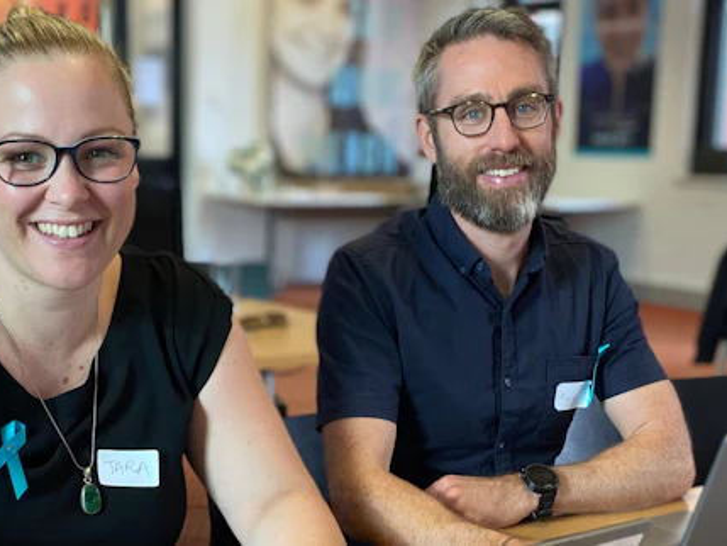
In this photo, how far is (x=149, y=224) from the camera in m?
2.67

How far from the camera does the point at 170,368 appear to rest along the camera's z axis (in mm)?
1375

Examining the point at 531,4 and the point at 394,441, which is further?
the point at 531,4

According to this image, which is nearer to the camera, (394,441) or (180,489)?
(180,489)

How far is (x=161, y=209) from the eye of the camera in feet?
8.77

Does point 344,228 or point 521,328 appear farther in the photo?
point 344,228

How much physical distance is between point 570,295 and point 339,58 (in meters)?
6.70

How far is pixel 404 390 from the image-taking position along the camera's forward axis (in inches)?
68.8

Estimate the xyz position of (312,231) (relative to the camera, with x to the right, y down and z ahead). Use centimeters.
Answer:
(-39, -32, 843)

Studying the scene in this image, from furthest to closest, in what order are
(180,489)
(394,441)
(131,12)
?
(131,12) → (394,441) → (180,489)

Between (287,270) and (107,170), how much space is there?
714cm

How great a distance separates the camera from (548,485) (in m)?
1.57

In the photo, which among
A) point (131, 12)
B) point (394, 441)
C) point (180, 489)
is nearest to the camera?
point (180, 489)

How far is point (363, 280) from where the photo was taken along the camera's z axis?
1750mm

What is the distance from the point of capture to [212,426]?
139 centimetres

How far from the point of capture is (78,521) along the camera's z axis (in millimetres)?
1289

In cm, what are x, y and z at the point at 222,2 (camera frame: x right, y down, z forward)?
(-101, -194, 776)

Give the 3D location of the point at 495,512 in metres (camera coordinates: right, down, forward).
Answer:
(0.18, 0.33, 1.53)

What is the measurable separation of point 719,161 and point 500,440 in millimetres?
6177

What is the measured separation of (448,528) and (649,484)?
39 cm

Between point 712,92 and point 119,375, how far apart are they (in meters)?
6.81

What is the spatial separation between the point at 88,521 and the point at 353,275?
2.07 ft

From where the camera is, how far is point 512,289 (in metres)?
1.81
